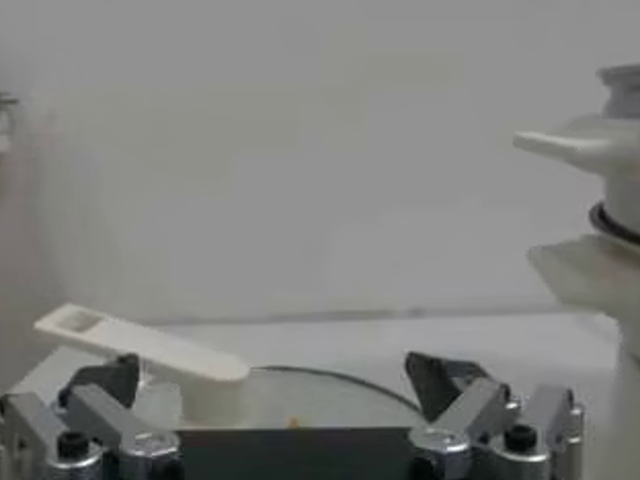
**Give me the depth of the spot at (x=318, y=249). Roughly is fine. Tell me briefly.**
27 inches from the camera.

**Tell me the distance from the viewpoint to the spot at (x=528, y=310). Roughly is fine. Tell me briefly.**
Estimated at 27 inches.

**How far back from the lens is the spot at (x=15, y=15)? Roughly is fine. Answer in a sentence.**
It's about 25 inches away.

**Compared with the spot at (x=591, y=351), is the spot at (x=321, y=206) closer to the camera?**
no

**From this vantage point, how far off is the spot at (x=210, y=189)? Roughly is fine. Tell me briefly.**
Roughly 27 inches.

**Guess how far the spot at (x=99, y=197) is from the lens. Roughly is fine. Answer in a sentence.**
That's 27 inches.

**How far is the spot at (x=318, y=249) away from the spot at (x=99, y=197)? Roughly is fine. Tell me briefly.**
9 inches or so.

